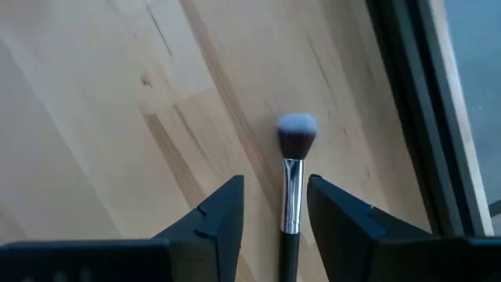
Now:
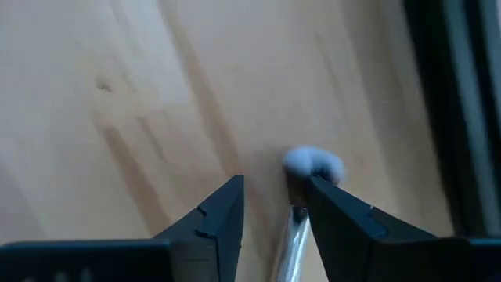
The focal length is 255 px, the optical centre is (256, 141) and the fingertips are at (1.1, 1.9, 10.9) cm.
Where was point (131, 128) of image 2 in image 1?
[168, 113]
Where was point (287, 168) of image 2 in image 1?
[280, 130]
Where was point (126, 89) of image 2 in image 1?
[163, 83]
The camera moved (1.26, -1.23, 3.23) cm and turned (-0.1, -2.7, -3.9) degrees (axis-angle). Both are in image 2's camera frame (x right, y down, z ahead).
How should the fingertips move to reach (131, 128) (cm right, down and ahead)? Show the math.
In image 1: (168, 113)
Lens distortion: small
Corrected for the turn = (168, 113) rotated by (0.1, 2.7, 3.9) degrees = (183, 108)
Parallax in x = 183 − 131 = 52 px
Pixels from centre = 183 − 256 = -73 px
Depth = (focal length × move right − pixels from centre × move ahead) ÷ parallax = (255 × 1.26 − (-73) × 3.23) ÷ 52 = (321.3 − (-235.79)) ÷ 52 = 557.09 ÷ 52 = 10.7 cm
Right of the camera = (x − centre x) × depth ÷ focal length = (131 − 256) × 10.7 ÷ 255 = -5.2 cm
Down from the camera = (y − centre y) × depth ÷ focal length = (128 − 141) × 10.7 ÷ 255 = -0.5 cm
From the fingertips = (right, down, depth) − fingertips = (-5.2, -0.5, 10.7) − (1.1, 1.9, 10.9) = (-6.3, -2.4, -0.2) cm
Is that point where the fingertips would close? no
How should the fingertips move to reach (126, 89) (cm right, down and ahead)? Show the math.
In image 1: (163, 83)
Lens distortion: small
Corrected for the turn = (163, 83) rotated by (0.1, 2.7, 3.9) degrees = (180, 78)
Parallax in x = 180 − 126 = 54 px
Pixels from centre = 180 − 256 = -76 px
Depth = (focal length × move right − pixels from centre × move ahead) ÷ parallax = (255 × 1.26 − (-76) × 3.23) ÷ 54 = (321.3 − (-245.48)) ÷ 54 = 566.78 ÷ 54 = 10.5 cm
Right of the camera = (x − centre x) × depth ÷ focal length = (126 − 256) × 10.5 ÷ 255 = -5.4 cm
Down from the camera = (y − centre y) × depth ÷ focal length = (89 − 141) × 10.5 ÷ 255 = -2.1 cm
From the fingertips = (right, down, depth) − fingertips = (-5.4, -2.1, 10.5) − (1.1, 1.9, 10.9) = (-6.5, -4.0, -0.4) cm
Is that point where the fingertips would close? no
